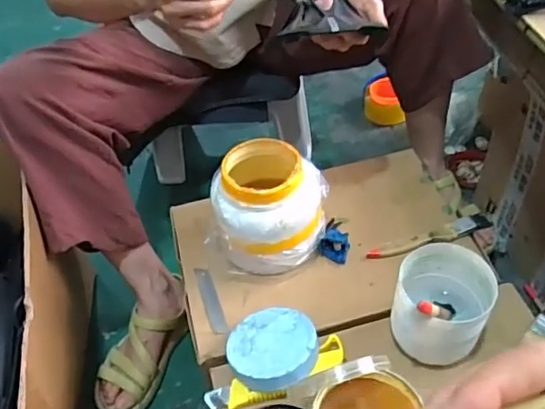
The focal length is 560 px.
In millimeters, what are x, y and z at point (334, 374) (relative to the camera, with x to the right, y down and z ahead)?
(55, 150, 492)

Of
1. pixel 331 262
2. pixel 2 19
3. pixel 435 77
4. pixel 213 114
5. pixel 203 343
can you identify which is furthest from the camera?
pixel 2 19

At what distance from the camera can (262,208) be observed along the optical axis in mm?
614

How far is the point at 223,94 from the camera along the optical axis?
3.234 feet

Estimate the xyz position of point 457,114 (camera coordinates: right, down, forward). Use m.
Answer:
(0.369, -0.179, 1.115)

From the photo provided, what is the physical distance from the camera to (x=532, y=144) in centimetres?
81.0

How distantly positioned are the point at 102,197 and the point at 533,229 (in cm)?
64.8

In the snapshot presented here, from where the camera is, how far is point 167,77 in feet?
2.82

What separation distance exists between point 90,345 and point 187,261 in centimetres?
31.8

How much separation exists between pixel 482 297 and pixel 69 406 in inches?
21.57

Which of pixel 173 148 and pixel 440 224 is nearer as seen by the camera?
pixel 440 224

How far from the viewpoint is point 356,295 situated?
0.66 metres

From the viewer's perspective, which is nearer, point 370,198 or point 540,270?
point 370,198

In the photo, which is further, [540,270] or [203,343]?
[540,270]

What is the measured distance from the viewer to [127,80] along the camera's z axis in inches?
31.04

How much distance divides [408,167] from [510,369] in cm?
60.0

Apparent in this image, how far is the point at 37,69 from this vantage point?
68.4 cm

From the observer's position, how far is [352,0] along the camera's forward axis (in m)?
0.65

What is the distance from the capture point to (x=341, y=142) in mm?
1148

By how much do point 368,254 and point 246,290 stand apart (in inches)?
6.12

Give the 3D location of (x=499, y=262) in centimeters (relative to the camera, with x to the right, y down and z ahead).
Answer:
(38.8, 9.9, 95.5)

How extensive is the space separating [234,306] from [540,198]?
0.49m

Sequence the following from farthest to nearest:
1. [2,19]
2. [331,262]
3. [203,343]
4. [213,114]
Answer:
[2,19]
[213,114]
[331,262]
[203,343]
